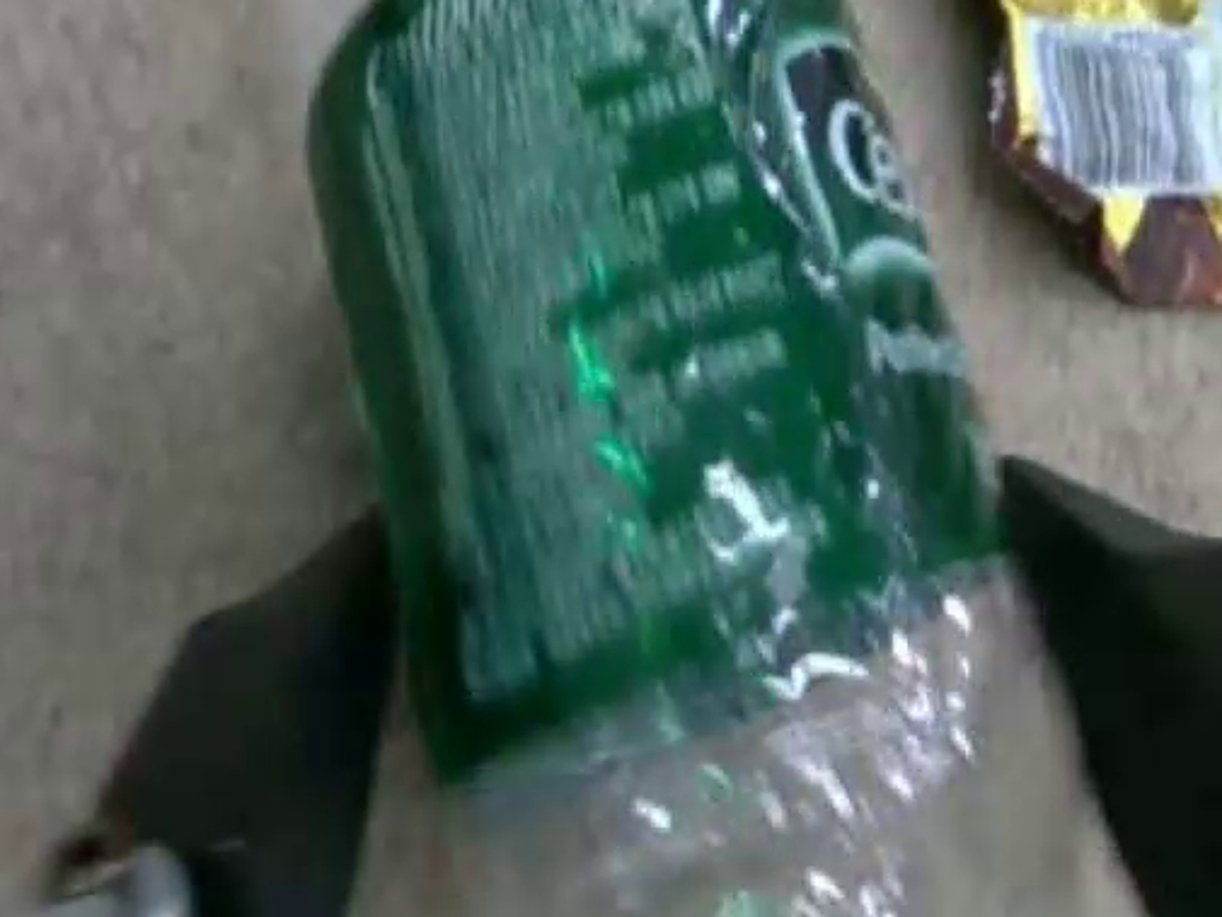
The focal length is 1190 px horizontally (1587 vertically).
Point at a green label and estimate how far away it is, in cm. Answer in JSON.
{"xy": [661, 359], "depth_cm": 9.5}
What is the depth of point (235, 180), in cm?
14.4
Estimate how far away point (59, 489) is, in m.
0.126
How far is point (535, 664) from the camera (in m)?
0.097
